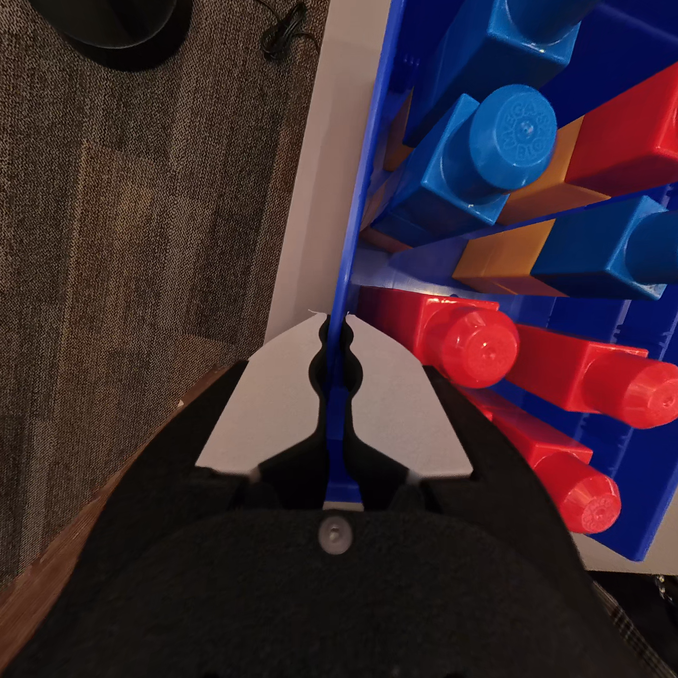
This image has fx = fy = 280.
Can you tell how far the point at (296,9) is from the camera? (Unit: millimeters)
753
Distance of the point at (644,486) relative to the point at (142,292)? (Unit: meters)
1.084
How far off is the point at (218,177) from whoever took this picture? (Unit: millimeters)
841
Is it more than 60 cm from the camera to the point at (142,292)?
Yes
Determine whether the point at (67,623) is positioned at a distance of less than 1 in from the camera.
No
